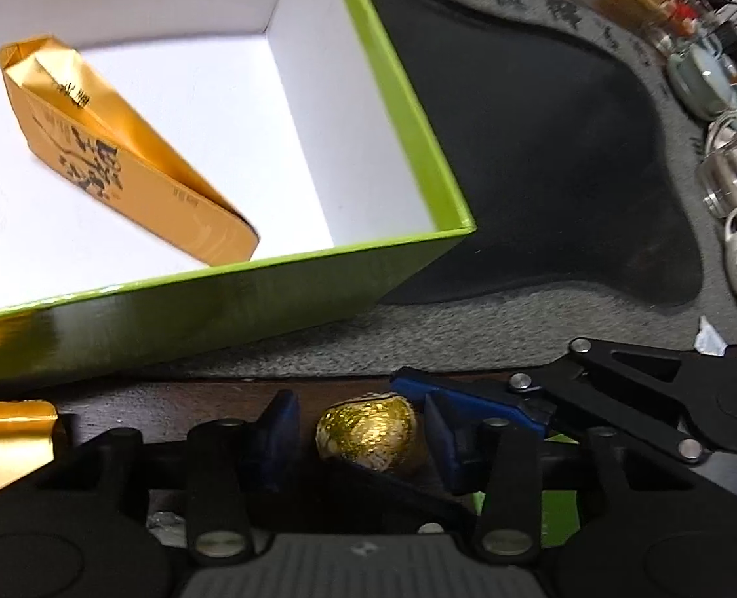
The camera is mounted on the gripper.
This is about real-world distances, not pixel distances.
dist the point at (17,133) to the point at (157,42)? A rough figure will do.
9 centimeters
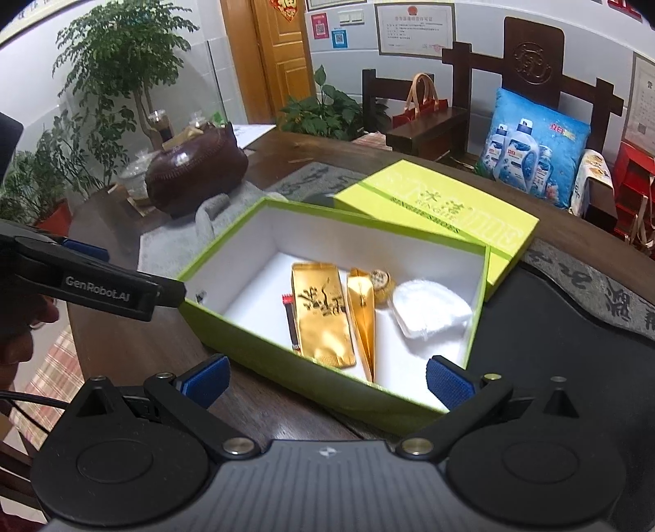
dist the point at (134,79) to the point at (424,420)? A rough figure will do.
210 centimeters
